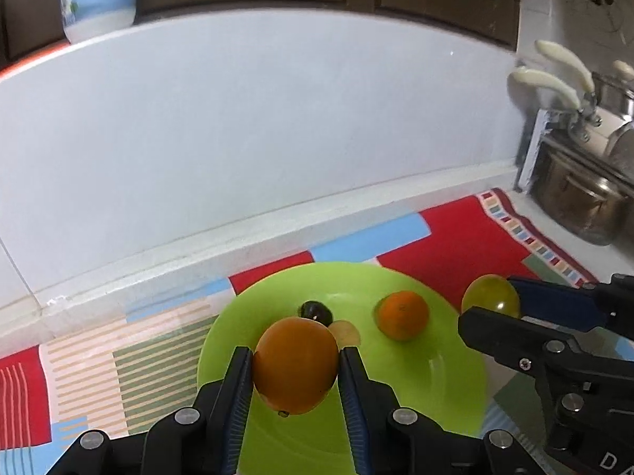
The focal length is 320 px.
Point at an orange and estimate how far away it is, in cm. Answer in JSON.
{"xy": [294, 361], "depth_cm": 10.5}
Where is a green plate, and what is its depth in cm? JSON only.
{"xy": [297, 459], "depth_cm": 18.4}
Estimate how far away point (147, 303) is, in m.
0.276
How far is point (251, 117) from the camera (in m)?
0.240
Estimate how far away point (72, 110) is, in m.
0.166
